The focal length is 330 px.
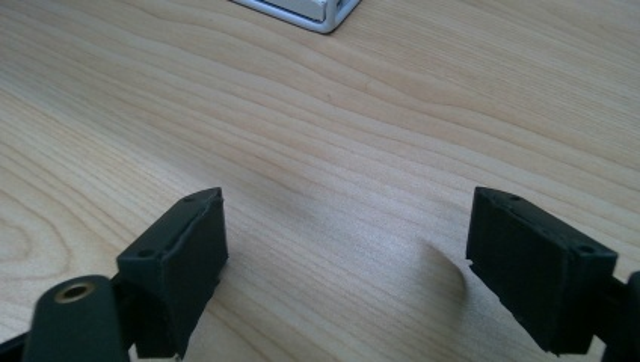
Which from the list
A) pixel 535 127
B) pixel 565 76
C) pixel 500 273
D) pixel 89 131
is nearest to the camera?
pixel 500 273

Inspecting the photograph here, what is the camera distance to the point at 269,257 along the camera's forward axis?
107mm

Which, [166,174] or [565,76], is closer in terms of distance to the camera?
[166,174]

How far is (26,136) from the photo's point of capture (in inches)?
4.80

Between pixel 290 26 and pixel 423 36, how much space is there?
7.1 cm

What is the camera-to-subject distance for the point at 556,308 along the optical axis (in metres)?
0.06

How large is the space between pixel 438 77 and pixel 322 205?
91 mm

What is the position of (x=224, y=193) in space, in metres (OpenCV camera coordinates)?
(-0.034, 0.005, 0.117)

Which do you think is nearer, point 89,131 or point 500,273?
point 500,273

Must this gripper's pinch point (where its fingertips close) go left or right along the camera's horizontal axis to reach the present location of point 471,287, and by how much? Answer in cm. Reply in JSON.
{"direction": "right", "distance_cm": 4.1}

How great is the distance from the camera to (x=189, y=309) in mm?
67

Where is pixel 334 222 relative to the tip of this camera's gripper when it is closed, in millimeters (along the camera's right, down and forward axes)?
(-4, 8, 3)

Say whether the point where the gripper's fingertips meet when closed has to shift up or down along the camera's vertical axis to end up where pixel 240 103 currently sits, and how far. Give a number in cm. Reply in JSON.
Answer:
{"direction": "up", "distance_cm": 4.0}

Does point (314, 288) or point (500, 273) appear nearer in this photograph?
point (500, 273)

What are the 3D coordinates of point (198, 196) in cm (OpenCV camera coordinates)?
(-3.0, 0.4, 8.2)

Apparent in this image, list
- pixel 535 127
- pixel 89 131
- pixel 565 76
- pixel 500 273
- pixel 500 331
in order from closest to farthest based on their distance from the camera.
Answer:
1. pixel 500 273
2. pixel 500 331
3. pixel 89 131
4. pixel 535 127
5. pixel 565 76

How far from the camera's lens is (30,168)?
0.12 m

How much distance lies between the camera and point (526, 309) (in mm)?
70

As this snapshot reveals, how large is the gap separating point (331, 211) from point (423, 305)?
0.139 feet

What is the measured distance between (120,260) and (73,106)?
0.352 ft

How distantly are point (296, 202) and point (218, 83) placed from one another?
68 mm

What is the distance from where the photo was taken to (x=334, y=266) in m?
0.11

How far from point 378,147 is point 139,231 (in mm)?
92

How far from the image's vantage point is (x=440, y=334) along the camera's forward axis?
0.10 metres

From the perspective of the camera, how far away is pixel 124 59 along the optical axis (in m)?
0.15

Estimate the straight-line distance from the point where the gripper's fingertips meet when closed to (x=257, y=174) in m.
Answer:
0.04

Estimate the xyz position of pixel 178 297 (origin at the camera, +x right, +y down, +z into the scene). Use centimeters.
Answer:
(-2.7, 2.2, 6.2)
